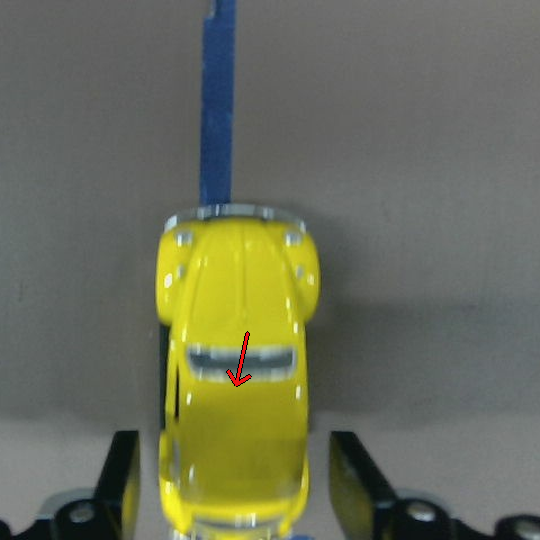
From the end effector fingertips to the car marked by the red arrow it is 0.036 metres.
